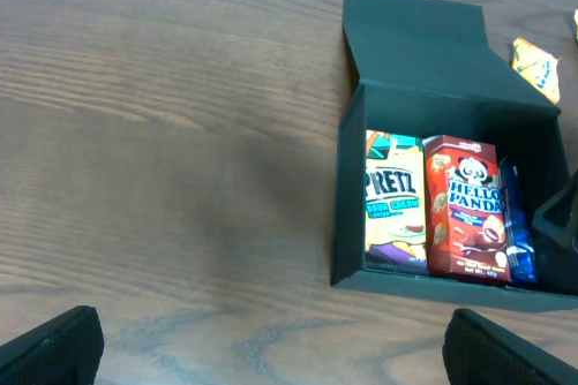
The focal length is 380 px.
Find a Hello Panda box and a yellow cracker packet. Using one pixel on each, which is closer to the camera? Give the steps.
Hello Panda box: pixel (466, 239), depth ≈ 33.2 cm
Yellow cracker packet: pixel (535, 63), depth ≈ 46.3 cm
Depths: 33.2 < 46.3
Closer to the camera: Hello Panda box
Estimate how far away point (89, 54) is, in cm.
42.8
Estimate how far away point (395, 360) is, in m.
0.334
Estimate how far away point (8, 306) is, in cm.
31.9
